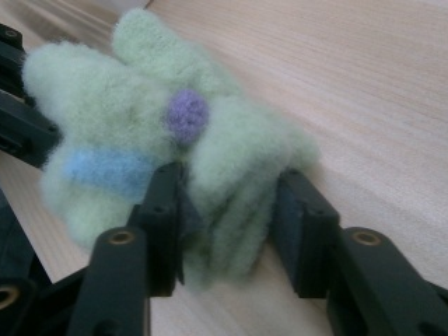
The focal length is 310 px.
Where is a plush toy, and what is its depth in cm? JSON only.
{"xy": [168, 133], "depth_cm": 9.4}
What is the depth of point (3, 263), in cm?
27.4
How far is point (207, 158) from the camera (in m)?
0.088
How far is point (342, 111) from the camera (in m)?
0.115
